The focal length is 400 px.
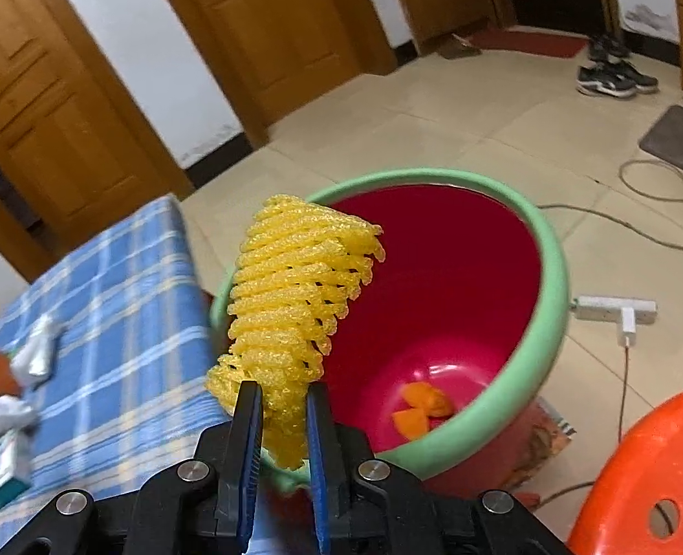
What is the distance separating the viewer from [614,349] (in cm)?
64.8

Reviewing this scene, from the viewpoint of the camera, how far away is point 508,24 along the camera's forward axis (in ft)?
7.073

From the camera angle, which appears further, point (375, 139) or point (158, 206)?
point (375, 139)

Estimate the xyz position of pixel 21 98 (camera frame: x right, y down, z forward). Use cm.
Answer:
(-156.1, -93.7, 138.1)

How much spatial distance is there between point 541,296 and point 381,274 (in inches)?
8.42

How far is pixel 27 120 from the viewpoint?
4.790ft

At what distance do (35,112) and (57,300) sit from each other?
1840 mm

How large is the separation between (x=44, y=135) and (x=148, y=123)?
25.36 inches

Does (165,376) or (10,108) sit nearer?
(165,376)

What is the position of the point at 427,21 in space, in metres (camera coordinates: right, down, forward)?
(0.561, -1.518, 2.000)

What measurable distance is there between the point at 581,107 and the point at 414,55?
1192mm

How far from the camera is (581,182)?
0.990 m

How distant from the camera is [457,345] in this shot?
1.433ft

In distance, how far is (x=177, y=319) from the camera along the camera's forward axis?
0.870 feet

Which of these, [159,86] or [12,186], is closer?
[159,86]

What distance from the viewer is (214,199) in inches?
66.87

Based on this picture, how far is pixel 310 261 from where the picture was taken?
12.8 centimetres
